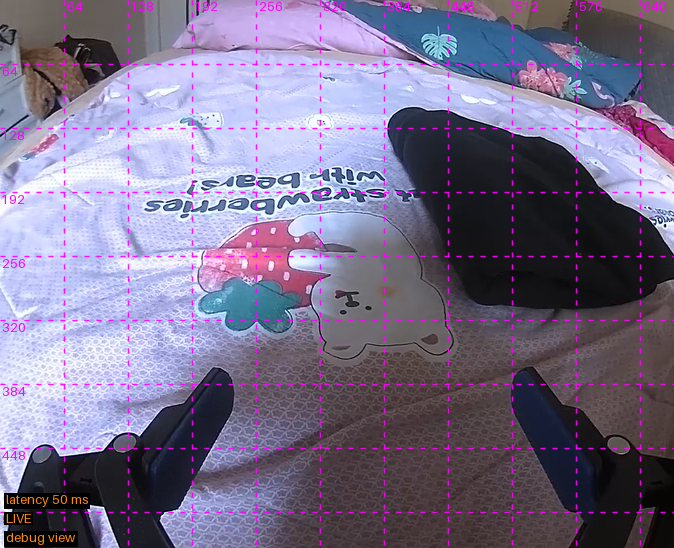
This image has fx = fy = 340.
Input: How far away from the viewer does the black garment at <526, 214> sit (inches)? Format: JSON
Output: {"answer_in": 7.6}
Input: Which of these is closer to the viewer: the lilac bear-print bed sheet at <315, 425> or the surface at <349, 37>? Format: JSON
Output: {"answer": "lilac bear-print bed sheet at <315, 425>"}
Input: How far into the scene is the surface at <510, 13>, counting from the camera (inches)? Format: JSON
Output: {"answer_in": 76.9}
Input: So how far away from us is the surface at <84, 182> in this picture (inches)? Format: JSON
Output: {"answer_in": 10.9}
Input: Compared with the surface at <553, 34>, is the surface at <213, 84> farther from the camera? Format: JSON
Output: {"answer": false}
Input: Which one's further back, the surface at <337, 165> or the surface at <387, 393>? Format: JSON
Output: {"answer": "surface at <337, 165>"}
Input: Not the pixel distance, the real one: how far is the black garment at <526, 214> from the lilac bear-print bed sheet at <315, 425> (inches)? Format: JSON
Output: {"answer_in": 6.9}
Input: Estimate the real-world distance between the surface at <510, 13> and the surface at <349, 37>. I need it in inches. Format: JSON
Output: {"answer_in": 87.0}
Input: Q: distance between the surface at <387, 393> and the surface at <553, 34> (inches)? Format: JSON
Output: {"answer_in": 75.0}
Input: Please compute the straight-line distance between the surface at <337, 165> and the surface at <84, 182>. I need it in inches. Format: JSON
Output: {"answer_in": 10.6}
